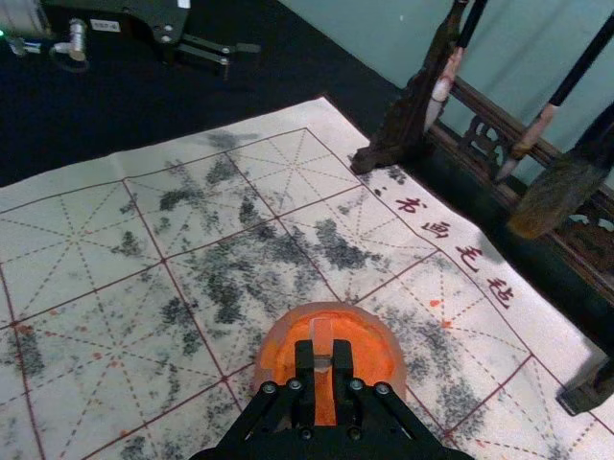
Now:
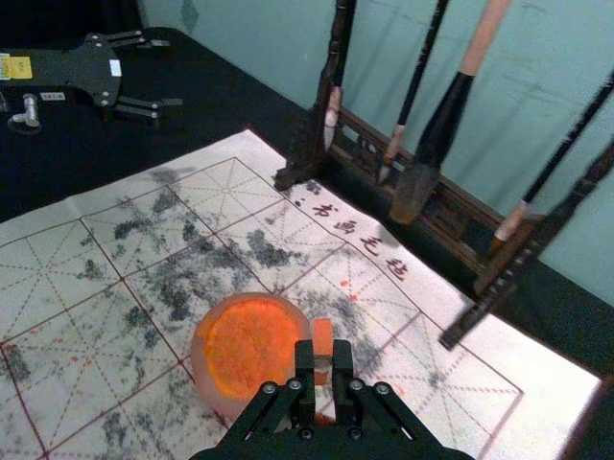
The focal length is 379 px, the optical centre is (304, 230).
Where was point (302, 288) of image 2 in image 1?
[381, 302]
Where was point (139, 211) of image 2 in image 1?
[191, 179]
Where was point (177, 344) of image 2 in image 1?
[221, 354]
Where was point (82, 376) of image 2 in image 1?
[103, 380]
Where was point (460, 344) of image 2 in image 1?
[590, 411]
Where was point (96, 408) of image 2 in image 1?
[116, 427]
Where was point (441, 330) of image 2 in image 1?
[559, 384]
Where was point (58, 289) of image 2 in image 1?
[88, 263]
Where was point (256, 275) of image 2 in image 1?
[324, 277]
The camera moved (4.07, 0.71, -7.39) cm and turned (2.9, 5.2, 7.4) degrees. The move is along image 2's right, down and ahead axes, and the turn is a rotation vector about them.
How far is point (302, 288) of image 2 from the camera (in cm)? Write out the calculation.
In image 1: (381, 302)
Lens distortion: small
With the camera's turn undone = (381, 302) rotated by (-2.9, -5.2, -7.4) degrees = (356, 312)
Parallax in x = 356 - 302 = 54 px
Pixels from centre = 356 - 304 = 52 px
Depth = (focal length × move right - pixels from centre × move ahead) / parallax = (379 × 4.07 - 52 × (-7.39)) / 54 = (1542.53 - (-384.28)) / 54 = 1926.81 / 54 = 35.7 cm
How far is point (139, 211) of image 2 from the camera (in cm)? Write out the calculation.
In image 1: (191, 179)
Lens distortion: small
With the camera's turn undone = (191, 179) rotated by (-2.9, -5.2, -7.4) degrees = (148, 215)
Parallax in x = 148 - 139 = 9 px, too small to triangulate
Depth by eye ≈ 40.7 cm
